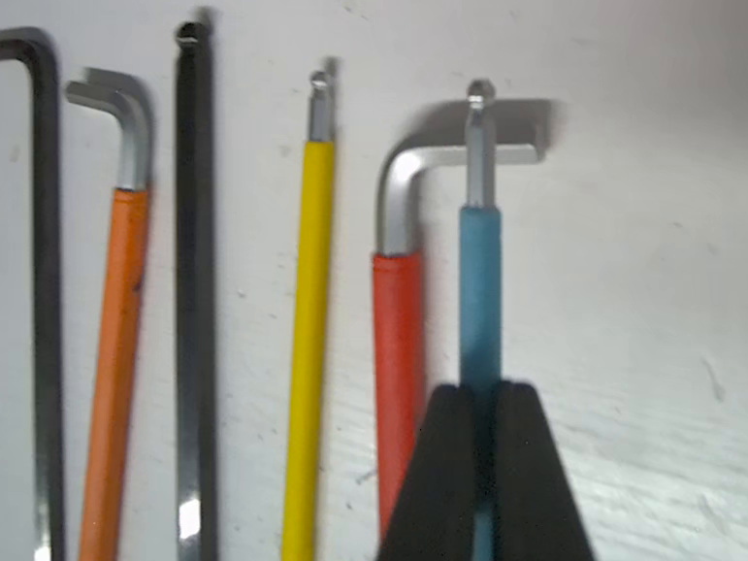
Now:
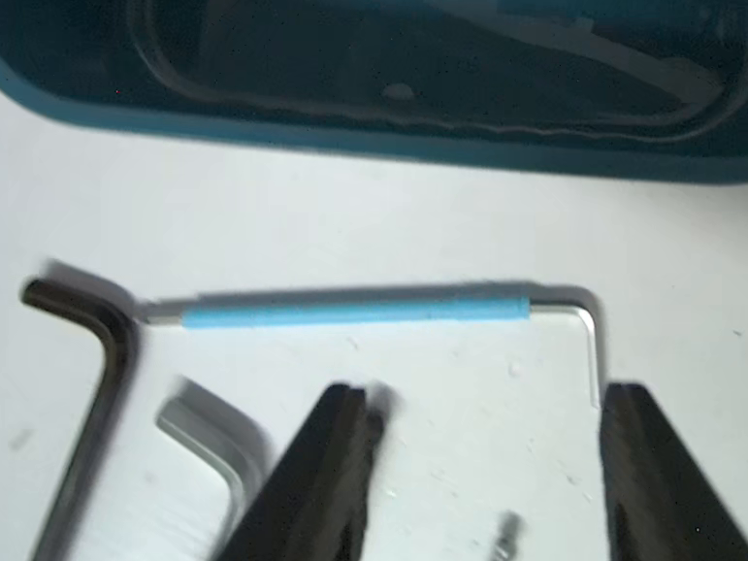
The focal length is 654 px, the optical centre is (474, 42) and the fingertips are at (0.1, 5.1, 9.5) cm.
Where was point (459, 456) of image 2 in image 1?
[266, 32]
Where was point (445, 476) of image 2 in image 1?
[261, 51]
